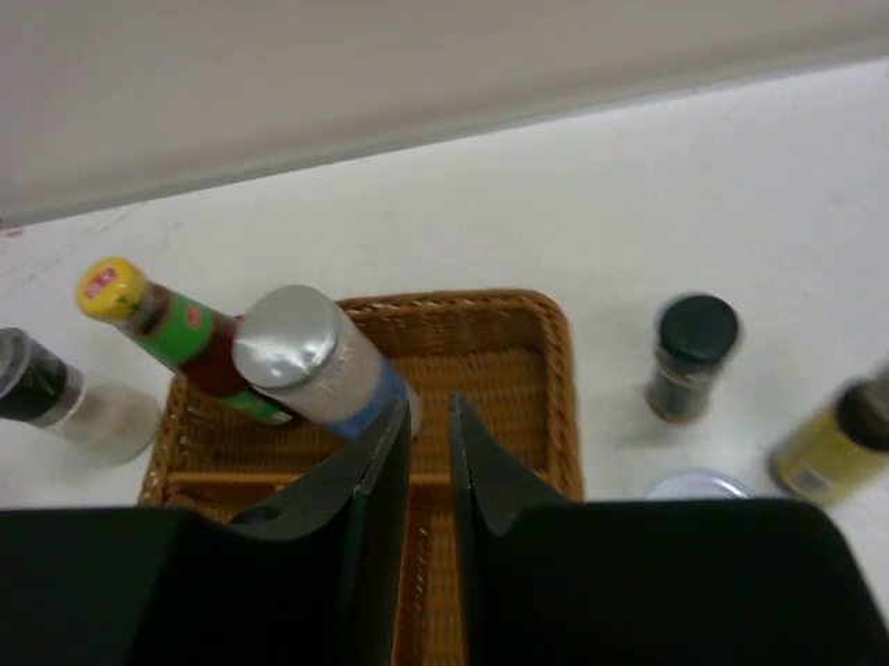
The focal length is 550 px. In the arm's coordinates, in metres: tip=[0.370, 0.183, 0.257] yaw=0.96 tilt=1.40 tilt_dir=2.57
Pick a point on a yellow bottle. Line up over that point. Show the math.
Yellow bottle: pixel (831, 444)
Spot straight below the gripper: (541, 546)
Error right in the picture ~ 0.151 m
Error up in the picture ~ 0.024 m
Picture right, in the arm's axes = (cos(yaw), sin(yaw)) = (cos(0.96), sin(0.96)) = (0.574, 0.819)
Picture up, in the arm's axes = (-sin(yaw), cos(yaw)) = (-0.819, 0.574)
Move = error right * picture right + error up * picture up = 0.151 * (0.574, 0.819) + 0.024 * (-0.819, 0.574) = (0.067, 0.137) m
Goal = tip + move = (0.370, 0.183) + (0.067, 0.137) = (0.437, 0.320) m
Length of the move = sqrt(0.067**2 + 0.137**2) = 0.153 m
Lined up before moving (within 0.02 m)? 0.153 >= 0.02, so no
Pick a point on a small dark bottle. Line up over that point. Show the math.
Small dark bottle: pixel (691, 357)
Spot straight below the gripper: (541, 546)
Error right in the picture ~ 0.096 m
Error up in the picture ~ 0.069 m
Picture right, in the arm's axes = (cos(yaw), sin(yaw)) = (cos(0.96), sin(0.96)) = (0.574, 0.819)
Picture up, in the arm's axes = (-sin(yaw), cos(yaw)) = (-0.819, 0.574)
Move = error right * picture right + error up * picture up = 0.096 * (0.574, 0.819) + 0.069 * (-0.819, 0.574) = (-0.001, 0.118) m
Goal = tip + move = (0.370, 0.183) + (-0.001, 0.118) = (0.369, 0.301) m
Length of the move = sqrt((-0.001)**2 + 0.118**2) = 0.118 m
Lined up before moving (within 0.02 m)? 0.118 >= 0.02, so no
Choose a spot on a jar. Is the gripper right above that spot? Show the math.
Jar: pixel (313, 364)
Spot straight below the gripper: (541, 546)
Error right in the picture ~ -0.084 m
Error up in the picture ~ 0.064 m
Picture right, in the arm's axes = (cos(yaw), sin(yaw)) = (cos(0.96), sin(0.96)) = (0.574, 0.819)
Picture up, in the arm's axes = (-sin(yaw), cos(yaw)) = (-0.819, 0.574)
Move = error right * picture right + error up * picture up = -0.084 * (0.574, 0.819) + 0.064 * (-0.819, 0.574) = (-0.101, -0.032) m
Goal = tip + move = (0.370, 0.183) + (-0.101, -0.032) = (0.269, 0.151) m
Length of the move = sqrt((-0.101)**2 + (-0.032)**2) = 0.106 m
Lined up (within 0.02 m)? 0.106 >= 0.02, so no
